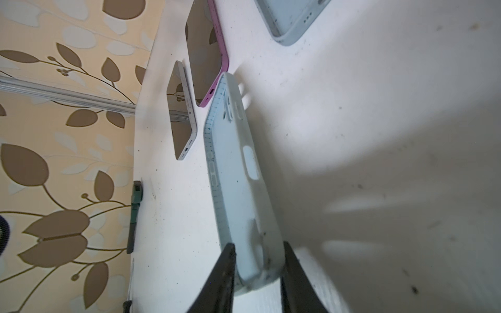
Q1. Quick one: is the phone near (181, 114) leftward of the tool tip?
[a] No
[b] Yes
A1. [b] Yes

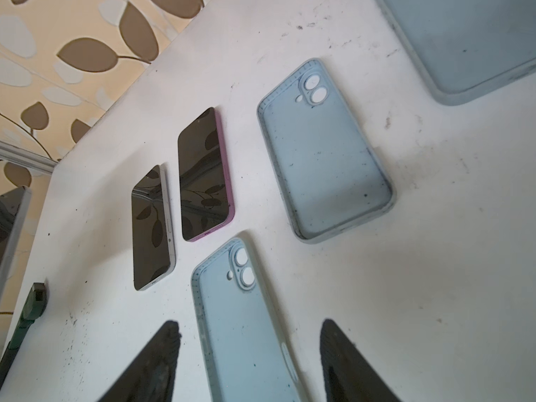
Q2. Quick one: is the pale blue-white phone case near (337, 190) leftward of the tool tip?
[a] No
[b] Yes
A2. [a] No

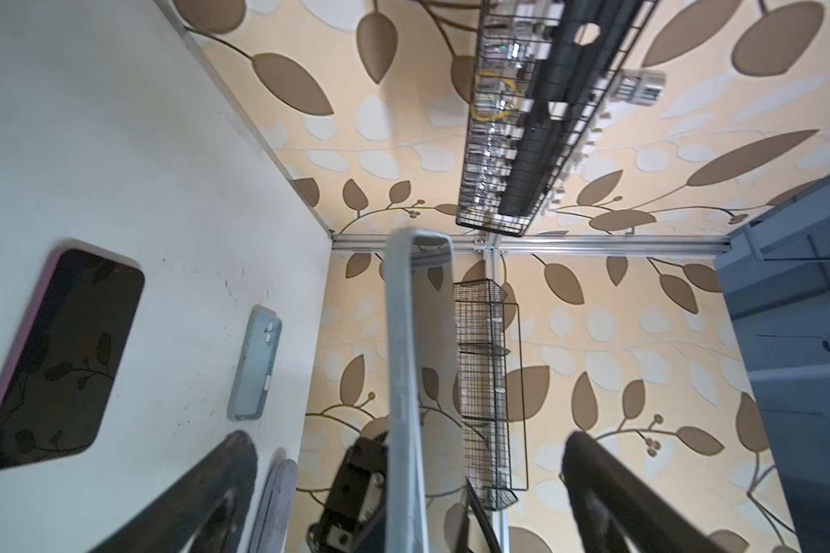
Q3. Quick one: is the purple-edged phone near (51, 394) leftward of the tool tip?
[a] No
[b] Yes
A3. [b] Yes

